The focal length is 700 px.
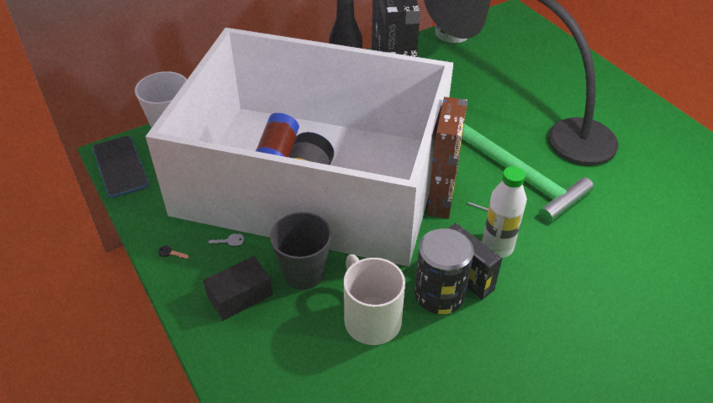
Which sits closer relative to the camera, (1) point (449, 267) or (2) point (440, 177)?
(1) point (449, 267)

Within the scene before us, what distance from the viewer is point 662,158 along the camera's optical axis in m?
1.230

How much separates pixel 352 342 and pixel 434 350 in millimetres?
113

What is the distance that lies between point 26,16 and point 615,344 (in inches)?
48.22

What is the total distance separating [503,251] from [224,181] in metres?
0.434

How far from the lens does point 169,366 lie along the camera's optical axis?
1632 millimetres

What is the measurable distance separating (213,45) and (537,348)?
2.320 feet

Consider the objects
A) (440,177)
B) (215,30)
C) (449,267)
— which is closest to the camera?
(449,267)

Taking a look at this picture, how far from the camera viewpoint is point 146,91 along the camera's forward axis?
4.055 ft

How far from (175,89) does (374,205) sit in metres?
0.492

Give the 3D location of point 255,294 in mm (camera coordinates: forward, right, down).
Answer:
(993, -145, 133)

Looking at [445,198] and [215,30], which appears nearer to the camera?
[445,198]

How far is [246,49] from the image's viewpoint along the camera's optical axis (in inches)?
47.81

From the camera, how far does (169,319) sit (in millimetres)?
990

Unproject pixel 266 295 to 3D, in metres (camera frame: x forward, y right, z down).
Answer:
(1.009, -0.131, 0.136)

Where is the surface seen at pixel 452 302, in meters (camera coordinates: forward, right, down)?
(0.976, 0.135, 0.142)

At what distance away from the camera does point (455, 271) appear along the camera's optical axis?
923 millimetres

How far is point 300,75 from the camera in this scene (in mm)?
1224

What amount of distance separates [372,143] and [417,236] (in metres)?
0.228

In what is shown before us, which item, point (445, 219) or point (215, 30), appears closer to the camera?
point (445, 219)

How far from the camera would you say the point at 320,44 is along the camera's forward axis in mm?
1172

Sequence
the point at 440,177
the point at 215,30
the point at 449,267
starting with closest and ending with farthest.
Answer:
the point at 449,267, the point at 440,177, the point at 215,30

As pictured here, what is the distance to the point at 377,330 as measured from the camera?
936mm
